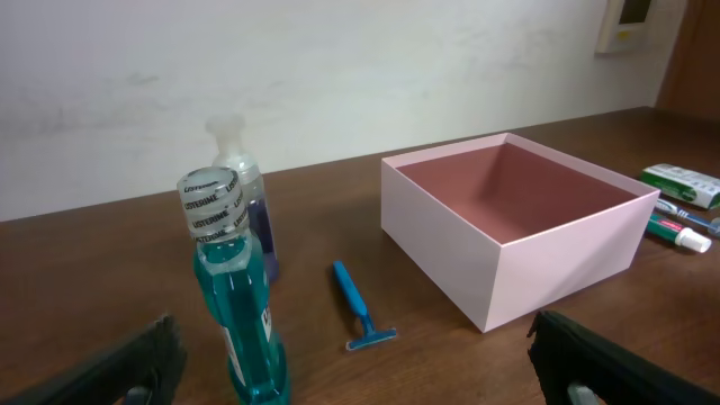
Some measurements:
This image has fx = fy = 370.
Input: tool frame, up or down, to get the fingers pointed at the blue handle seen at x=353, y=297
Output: down
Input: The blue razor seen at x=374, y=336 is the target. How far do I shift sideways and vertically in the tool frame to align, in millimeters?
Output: 11 millimeters right and 164 millimeters down
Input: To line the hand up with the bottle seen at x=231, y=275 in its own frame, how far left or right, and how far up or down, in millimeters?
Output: 67 millimeters left and 45 millimeters down
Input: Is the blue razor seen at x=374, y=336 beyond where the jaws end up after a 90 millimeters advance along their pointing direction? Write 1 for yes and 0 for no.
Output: 1
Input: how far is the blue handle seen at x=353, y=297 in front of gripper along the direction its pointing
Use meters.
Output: ~0.189 meters
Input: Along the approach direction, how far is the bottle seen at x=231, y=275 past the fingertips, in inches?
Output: ~3.2 inches
